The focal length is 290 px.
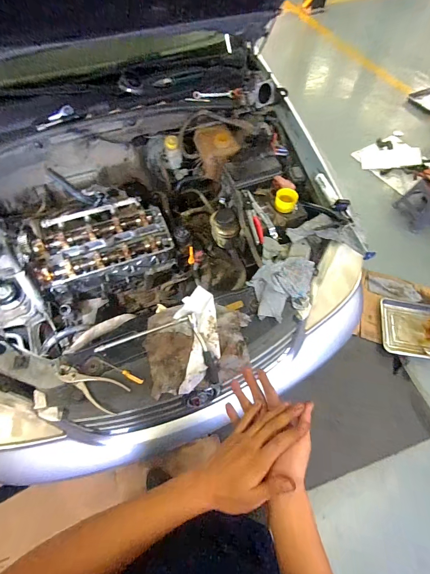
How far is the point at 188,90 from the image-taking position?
44.55 inches

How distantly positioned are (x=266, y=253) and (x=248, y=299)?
18.7 cm

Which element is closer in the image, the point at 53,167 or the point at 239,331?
the point at 239,331

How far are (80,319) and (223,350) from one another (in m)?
0.592

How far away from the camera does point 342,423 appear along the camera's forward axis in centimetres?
173.4

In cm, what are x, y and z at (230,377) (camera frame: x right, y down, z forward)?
(4.4, 25.1, 80.7)

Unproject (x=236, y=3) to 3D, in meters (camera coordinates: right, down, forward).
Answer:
(0.077, -1.025, 1.046)

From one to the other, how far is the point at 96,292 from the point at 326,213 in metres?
0.871

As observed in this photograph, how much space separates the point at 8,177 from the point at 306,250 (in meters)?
1.122

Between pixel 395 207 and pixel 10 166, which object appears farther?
pixel 395 207

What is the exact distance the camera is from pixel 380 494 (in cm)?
154.0

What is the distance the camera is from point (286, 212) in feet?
3.311

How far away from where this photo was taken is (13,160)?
3.449ft

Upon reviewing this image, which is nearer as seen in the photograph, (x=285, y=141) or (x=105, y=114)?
(x=105, y=114)

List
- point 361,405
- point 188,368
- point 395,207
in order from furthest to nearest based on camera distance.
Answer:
point 395,207
point 361,405
point 188,368

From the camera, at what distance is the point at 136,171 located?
128.5 centimetres

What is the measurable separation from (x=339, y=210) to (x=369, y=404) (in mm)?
1274

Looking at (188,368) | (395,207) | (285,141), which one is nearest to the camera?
(188,368)

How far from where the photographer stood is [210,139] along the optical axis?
3.527ft

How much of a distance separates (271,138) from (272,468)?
1.107 metres

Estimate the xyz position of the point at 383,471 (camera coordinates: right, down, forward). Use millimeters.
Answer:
(901, 987, 1549)

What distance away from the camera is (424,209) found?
202.6 cm

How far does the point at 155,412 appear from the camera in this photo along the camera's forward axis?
79.9cm
